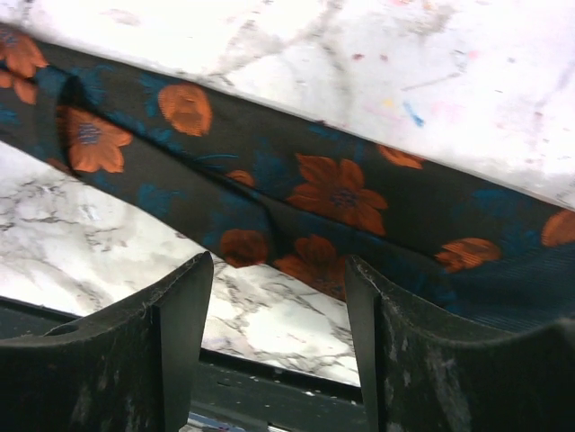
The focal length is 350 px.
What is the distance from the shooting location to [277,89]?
13.5cm

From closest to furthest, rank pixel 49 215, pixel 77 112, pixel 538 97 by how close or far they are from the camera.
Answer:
pixel 538 97 → pixel 77 112 → pixel 49 215

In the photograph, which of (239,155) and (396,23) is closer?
(396,23)

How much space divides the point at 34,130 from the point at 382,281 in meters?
0.177

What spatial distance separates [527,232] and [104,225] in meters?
0.205

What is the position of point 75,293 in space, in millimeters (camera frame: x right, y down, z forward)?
(-148, 52, 240)

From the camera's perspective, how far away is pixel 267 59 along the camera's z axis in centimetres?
13.1

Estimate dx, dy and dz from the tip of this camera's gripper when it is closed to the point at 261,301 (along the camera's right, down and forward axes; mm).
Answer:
(-9, 24, 38)

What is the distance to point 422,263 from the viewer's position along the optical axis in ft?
0.470

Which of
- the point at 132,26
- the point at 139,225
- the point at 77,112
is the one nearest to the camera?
the point at 132,26

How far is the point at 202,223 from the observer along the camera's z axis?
168 millimetres

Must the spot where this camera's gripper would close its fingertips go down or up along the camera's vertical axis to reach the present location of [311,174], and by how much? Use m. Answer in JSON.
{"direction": "up", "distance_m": 0.037}

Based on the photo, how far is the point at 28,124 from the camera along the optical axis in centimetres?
17.1

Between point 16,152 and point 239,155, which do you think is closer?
point 239,155

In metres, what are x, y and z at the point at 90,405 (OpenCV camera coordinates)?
(-0.037, 0.034, 0.064)

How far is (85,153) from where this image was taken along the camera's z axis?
6.70 inches

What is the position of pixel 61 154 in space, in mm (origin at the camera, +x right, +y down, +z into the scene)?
(-113, -32, 171)

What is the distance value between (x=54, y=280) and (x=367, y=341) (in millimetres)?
229

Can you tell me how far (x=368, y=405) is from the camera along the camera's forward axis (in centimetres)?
11.0

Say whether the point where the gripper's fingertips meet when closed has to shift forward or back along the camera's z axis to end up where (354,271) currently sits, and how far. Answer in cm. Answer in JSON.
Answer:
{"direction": "back", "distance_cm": 1.8}

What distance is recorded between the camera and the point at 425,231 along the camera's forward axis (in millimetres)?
138

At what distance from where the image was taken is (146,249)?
0.647 ft

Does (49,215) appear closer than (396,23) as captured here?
No

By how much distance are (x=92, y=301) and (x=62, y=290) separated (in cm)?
2.5

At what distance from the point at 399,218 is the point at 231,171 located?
7.4cm

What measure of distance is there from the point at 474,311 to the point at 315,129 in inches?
3.96

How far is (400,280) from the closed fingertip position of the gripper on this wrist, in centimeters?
5.3
